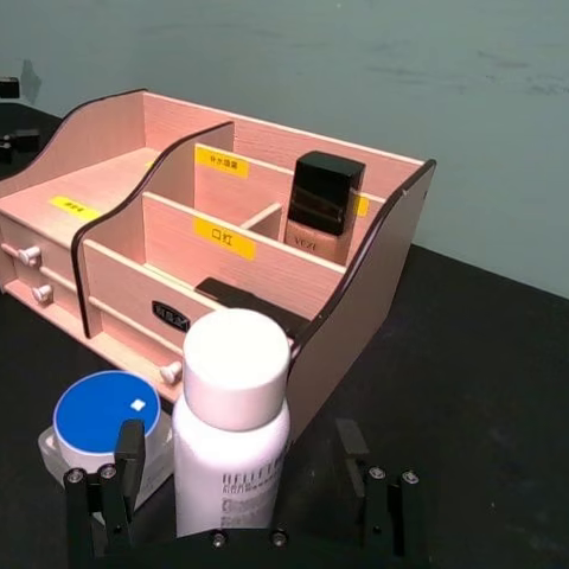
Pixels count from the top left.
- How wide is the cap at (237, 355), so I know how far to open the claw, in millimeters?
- 33 mm
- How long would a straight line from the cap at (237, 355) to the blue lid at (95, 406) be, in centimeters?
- 12.1 cm
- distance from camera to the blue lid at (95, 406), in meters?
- 0.240 m
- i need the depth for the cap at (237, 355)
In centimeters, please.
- 15.0 cm
